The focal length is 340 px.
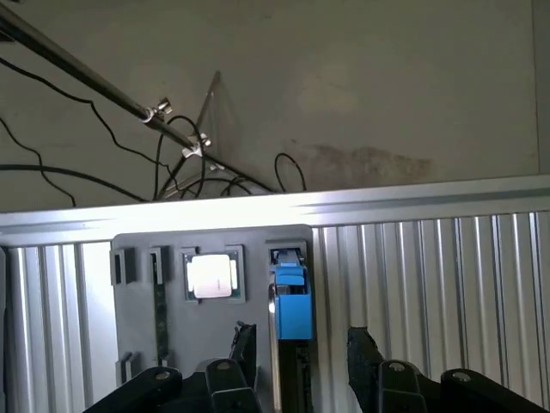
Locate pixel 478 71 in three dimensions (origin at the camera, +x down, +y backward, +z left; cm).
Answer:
(-49.8, -120.1, -73.2)

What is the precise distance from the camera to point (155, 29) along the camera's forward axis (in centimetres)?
122.4

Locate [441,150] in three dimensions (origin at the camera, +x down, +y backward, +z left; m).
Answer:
(-0.214, -1.195, -0.593)

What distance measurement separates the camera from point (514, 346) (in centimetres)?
35.0

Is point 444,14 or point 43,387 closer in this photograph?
point 43,387

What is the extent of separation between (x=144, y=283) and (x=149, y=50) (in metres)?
1.141

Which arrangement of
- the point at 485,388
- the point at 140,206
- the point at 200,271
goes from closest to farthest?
the point at 485,388 → the point at 200,271 → the point at 140,206

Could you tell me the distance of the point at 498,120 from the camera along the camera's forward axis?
1.193 m

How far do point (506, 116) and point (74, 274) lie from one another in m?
1.395

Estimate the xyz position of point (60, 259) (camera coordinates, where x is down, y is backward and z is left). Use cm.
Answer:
(5.2, -35.8, 22.8)

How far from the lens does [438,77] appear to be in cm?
120.3

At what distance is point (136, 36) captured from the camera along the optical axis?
122.6 centimetres

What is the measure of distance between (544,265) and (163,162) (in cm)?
112.2

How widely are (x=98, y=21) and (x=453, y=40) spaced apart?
51.09 inches

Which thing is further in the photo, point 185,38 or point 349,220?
point 185,38

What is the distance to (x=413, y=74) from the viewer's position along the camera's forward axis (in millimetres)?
1205

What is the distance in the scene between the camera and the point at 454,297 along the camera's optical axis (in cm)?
35.2

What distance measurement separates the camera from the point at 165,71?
1.218 m

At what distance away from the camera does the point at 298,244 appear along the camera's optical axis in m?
0.306

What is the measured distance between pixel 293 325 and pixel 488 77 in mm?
1371

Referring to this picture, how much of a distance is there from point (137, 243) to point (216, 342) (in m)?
0.131

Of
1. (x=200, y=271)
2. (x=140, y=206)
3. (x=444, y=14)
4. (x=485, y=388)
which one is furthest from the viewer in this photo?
(x=444, y=14)

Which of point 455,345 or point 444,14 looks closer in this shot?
point 455,345
